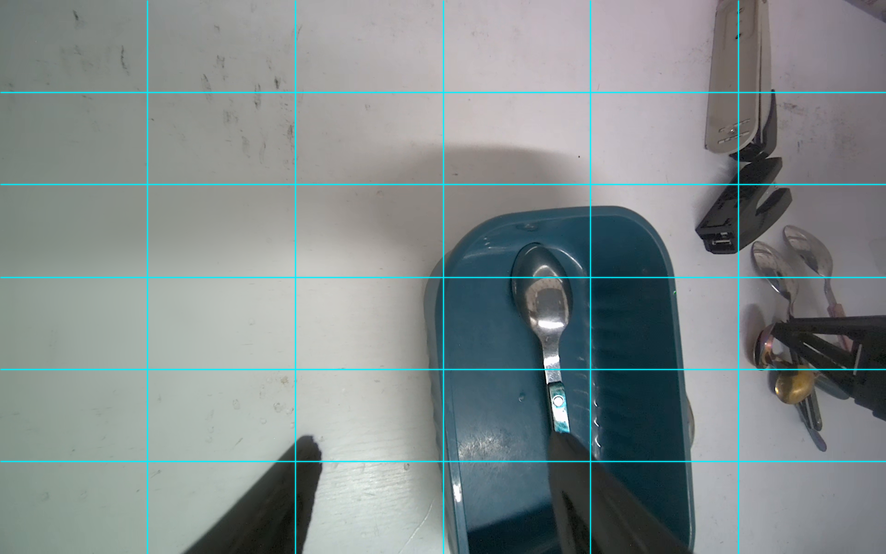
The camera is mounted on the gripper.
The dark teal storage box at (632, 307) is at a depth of 224mm.
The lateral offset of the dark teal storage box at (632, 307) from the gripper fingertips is 140mm right.
